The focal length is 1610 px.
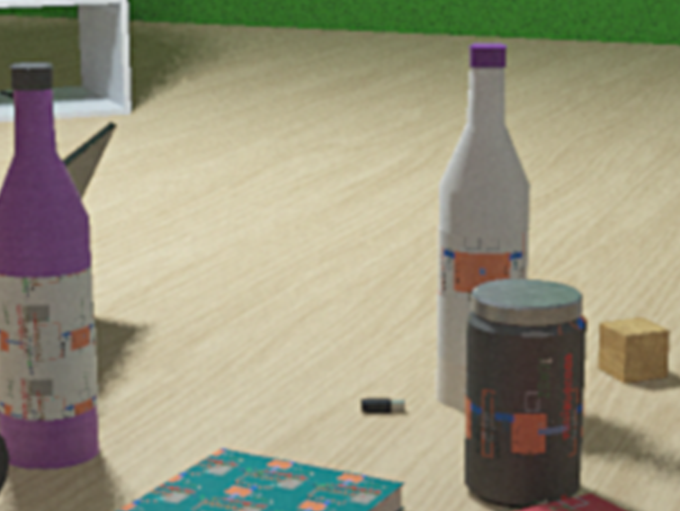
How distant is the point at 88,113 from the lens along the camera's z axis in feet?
9.43

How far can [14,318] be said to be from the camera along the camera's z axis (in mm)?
1194

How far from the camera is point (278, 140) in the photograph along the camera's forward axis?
8.634 ft

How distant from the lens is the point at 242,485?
1.14 meters

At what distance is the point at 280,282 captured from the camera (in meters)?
1.76

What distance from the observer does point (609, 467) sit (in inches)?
48.16

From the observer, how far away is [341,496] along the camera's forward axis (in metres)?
1.12

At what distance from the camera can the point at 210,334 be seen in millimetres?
1566
